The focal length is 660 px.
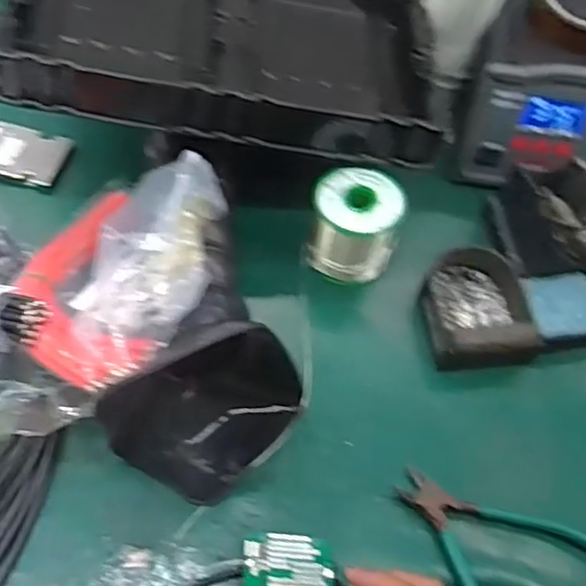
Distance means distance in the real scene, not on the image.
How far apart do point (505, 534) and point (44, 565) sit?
32.7 cm

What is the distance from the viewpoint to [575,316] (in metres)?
0.565

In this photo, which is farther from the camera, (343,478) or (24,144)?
(24,144)

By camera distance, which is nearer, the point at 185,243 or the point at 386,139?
the point at 185,243

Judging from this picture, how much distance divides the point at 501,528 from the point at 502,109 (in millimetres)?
342

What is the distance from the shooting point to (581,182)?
1.929 ft

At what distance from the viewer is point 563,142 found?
0.638m

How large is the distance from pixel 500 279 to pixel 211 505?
0.307m

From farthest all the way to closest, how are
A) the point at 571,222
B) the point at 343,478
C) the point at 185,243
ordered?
1. the point at 571,222
2. the point at 343,478
3. the point at 185,243

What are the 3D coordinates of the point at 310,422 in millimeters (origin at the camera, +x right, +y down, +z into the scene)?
(12, 102, 518)

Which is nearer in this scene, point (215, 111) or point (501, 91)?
point (215, 111)

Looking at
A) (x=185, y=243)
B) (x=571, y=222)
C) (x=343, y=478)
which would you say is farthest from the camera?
(x=571, y=222)

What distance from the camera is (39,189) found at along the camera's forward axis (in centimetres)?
60.6

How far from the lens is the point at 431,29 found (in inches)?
24.32

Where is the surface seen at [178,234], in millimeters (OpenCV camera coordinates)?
(-78, -37, 444)

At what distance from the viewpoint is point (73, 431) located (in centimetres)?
49.1

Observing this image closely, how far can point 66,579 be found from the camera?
0.427 m

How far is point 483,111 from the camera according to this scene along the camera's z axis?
2.006ft

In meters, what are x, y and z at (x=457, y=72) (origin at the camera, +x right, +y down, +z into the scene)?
(0.143, -0.195, 0.654)

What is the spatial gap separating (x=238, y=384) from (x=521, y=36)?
0.394 metres

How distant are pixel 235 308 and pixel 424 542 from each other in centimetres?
21.4

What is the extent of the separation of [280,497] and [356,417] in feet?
0.296

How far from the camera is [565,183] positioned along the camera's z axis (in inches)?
23.60
